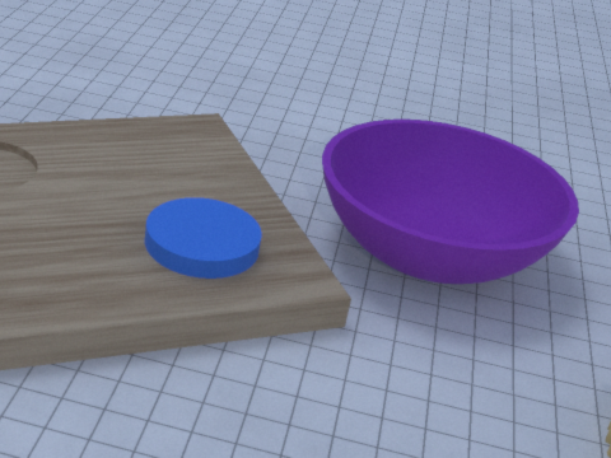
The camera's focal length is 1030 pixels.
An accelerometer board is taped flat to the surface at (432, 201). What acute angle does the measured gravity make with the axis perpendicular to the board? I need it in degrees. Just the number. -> 31
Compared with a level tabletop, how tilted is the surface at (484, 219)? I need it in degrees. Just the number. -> 34
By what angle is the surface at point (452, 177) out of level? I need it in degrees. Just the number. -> 54
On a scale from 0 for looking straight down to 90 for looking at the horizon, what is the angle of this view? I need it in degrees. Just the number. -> 59
